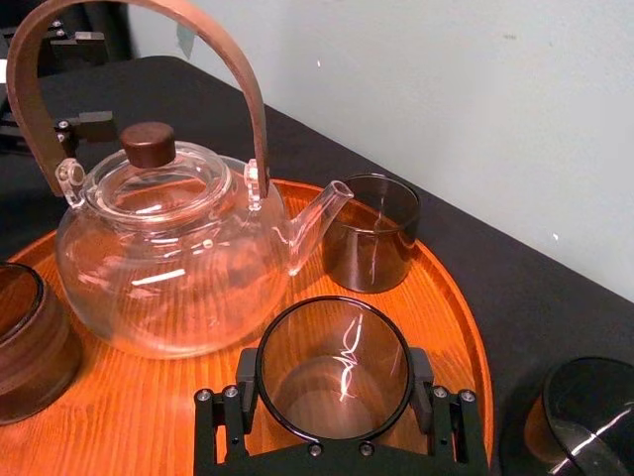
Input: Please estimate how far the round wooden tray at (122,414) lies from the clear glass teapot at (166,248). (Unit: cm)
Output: It's about 9.6 cm.
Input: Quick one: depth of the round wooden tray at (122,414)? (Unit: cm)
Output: Its depth is about 21.1 cm.
